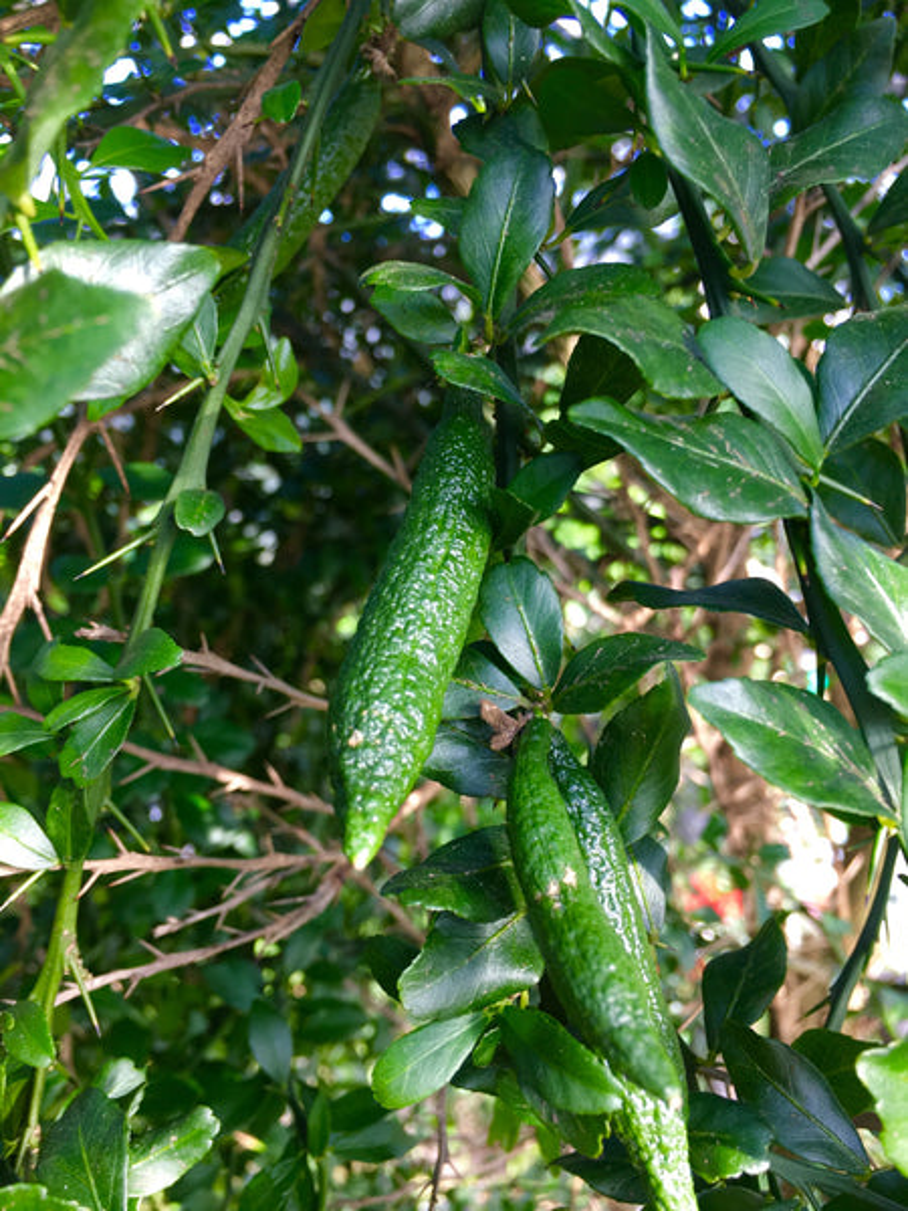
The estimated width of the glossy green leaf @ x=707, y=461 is 16 millimetres.
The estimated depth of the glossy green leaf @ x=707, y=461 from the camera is 233 millimetres.
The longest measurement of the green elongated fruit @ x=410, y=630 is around 77 millimetres.
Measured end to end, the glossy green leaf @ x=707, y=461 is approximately 40 millimetres.
